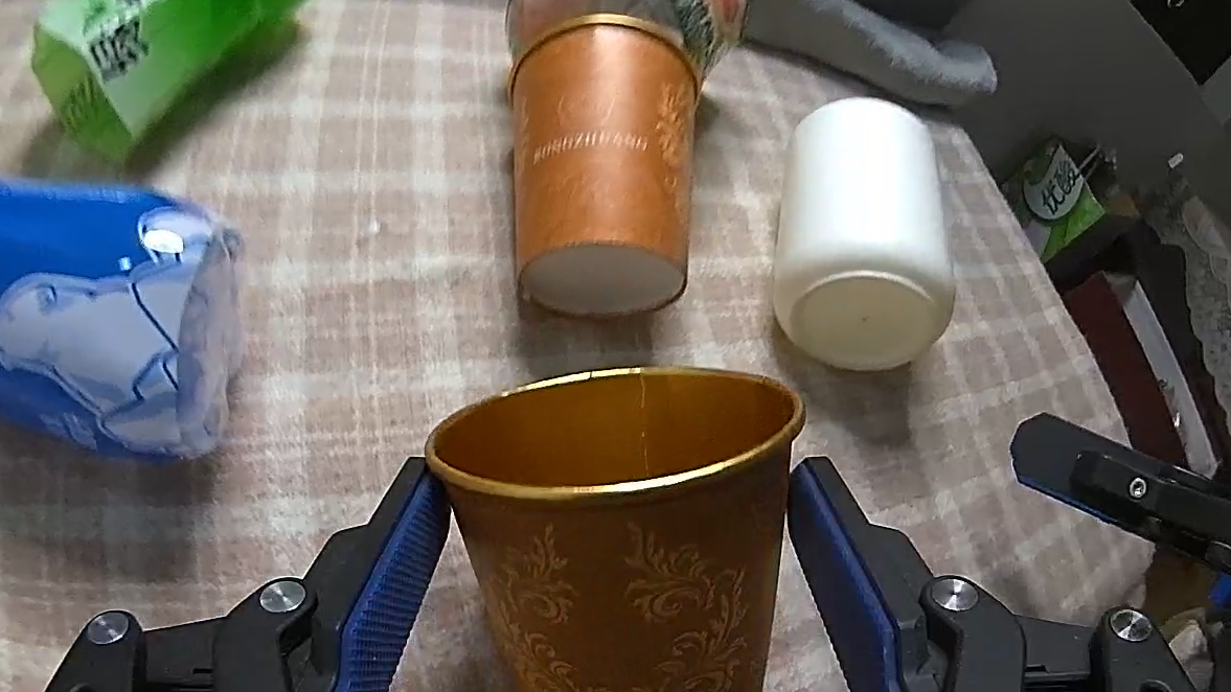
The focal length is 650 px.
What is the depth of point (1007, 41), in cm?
48.1
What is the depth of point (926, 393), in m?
0.269
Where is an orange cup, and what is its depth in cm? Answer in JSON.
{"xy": [599, 94], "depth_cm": 19.4}
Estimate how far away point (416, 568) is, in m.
0.097
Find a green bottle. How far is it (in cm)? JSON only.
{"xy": [129, 42], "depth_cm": 14.5}
